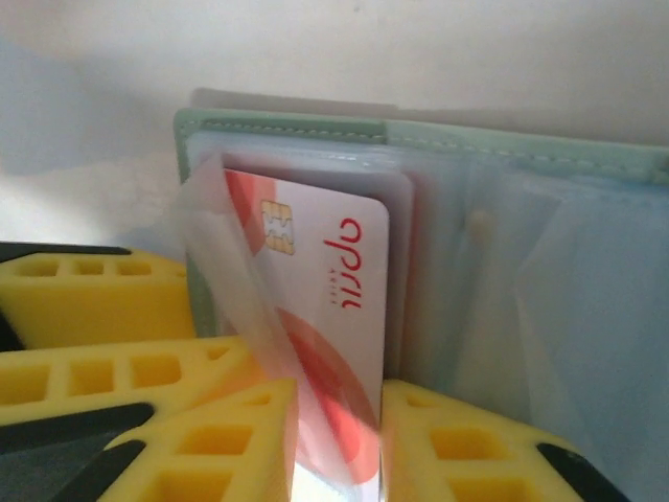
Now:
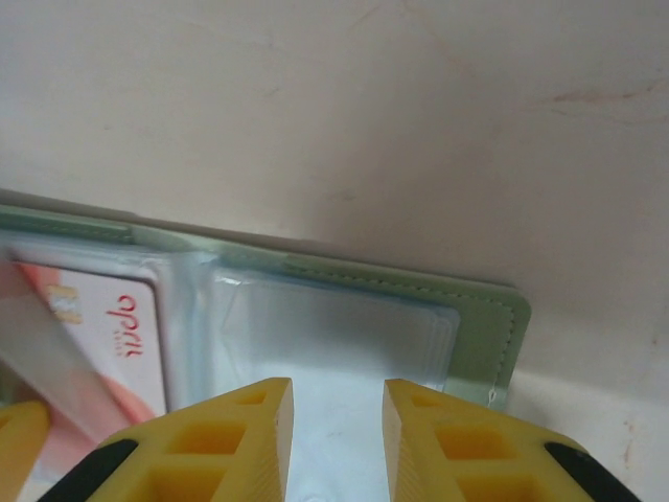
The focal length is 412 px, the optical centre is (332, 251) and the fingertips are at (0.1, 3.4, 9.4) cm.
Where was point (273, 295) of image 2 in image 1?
[625, 212]
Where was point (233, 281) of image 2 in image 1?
[549, 194]
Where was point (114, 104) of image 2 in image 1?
out of view
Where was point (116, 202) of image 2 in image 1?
[367, 95]
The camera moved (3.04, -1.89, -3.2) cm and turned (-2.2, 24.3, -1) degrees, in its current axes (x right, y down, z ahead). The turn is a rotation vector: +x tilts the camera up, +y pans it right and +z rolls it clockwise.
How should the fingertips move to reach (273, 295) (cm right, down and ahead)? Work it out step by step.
In image 1: (625, 212)
Lens distortion: small
With the camera's turn undone = (625, 212) rotated by (2.2, -24.3, 1) degrees = (414, 207)
Disparity in x = 414 - 273 = 141 px
Pixels from centre = 414 - 332 = 82 px
Depth = (focal length * move right - pixels from centre * move ahead) / disparity = (412 * 3.04 - 82 * (-3.2)) / 141 = (1252.48 - (-262.4)) / 141 = 1514.88 / 141 = 10.7 cm
Right of the camera = (x - centre x) * depth / focal length = (273 - 332) * 10.7 / 412 = -1.5 cm
Down from the camera = (y - centre y) * depth / focal length = (295 - 251) * 10.7 / 412 = 1.1 cm
From the fingertips = (right, down, depth) - fingertips = (-1.5, 1.1, 10.7) - (0.1, 3.4, 9.4) = (-1.6, -2.3, 1.3) cm
Would closing now pinch that exact spot? no
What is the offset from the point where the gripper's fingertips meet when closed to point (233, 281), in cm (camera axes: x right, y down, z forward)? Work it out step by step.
In image 1: (549, 194)
Lens distortion: small
With the camera's turn undone = (549, 194) rotated by (2.2, -24.3, 1) degrees = (359, 187)
Disparity in x = 359 - 233 = 126 px
Pixels from centre = 359 - 332 = 27 px
Depth = (focal length * move right - pixels from centre * move ahead) / disparity = (412 * 3.04 - 27 * (-3.2)) / 126 = (1252.48 - (-86.4)) / 126 = 1338.88 / 126 = 10.6 cm
Right of the camera = (x - centre x) * depth / focal length = (233 - 332) * 10.6 / 412 = -2.5 cm
Down from the camera = (y - centre y) * depth / focal length = (281 - 251) * 10.6 / 412 = 0.8 cm
From the fingertips = (right, down, depth) - fingertips = (-2.5, 0.8, 10.6) - (0.1, 3.4, 9.4) = (-2.6, -2.6, 1.2) cm
Would closing now pinch that exact spot? no
